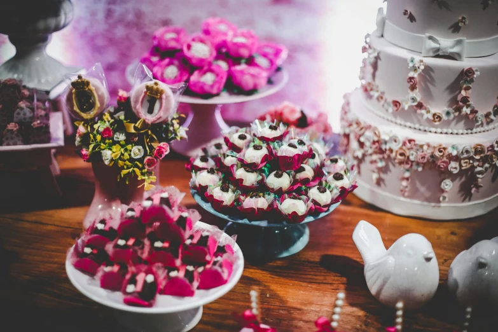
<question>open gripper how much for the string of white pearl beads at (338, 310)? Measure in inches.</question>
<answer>0.3 in.</answer>
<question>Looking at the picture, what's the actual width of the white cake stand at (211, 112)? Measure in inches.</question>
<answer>8.3 in.</answer>
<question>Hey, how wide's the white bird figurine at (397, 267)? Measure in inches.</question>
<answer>3.6 in.</answer>
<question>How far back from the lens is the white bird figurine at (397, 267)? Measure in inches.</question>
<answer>34.7 in.</answer>
